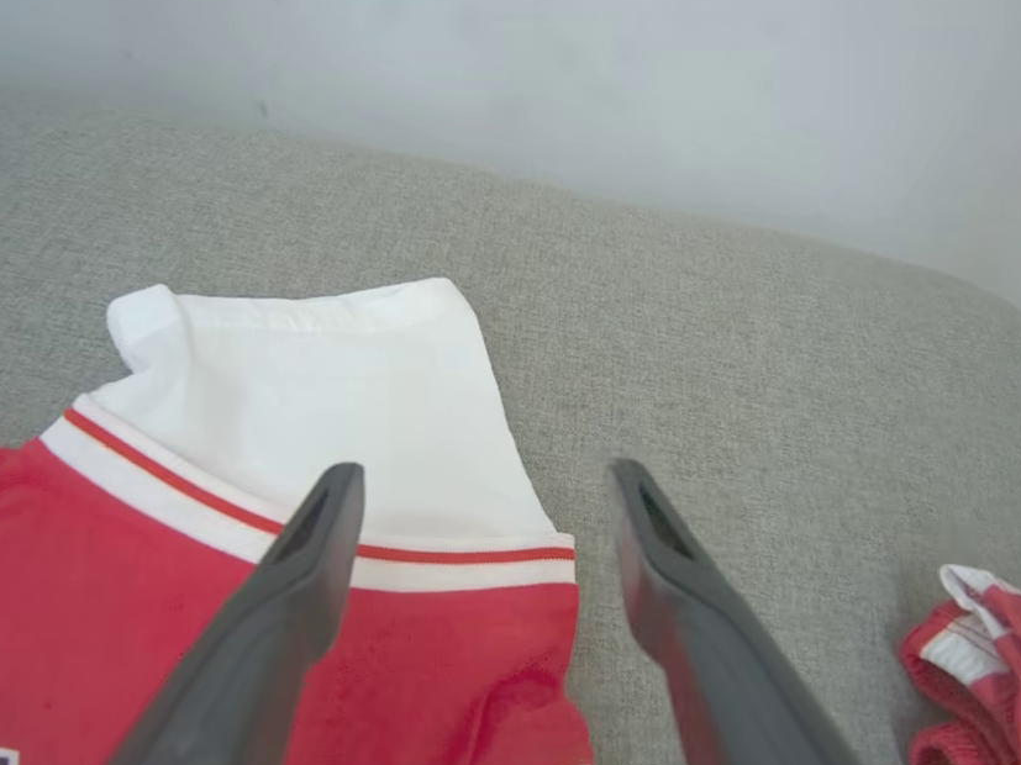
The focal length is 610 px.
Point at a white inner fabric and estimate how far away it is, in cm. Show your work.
Position in the image: (275, 386)
Opposite edges: (118, 416), (502, 407)
Span in pixels = √((502 - 118)² + (416 - 407)²) = 384 px
True span ≈ 11.9 cm
Depth = focal length × true span / span in pixels = 610 × 11.9 / 384 = 18.9 cm
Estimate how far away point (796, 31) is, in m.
0.343
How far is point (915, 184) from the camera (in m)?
0.412
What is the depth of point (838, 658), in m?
0.198
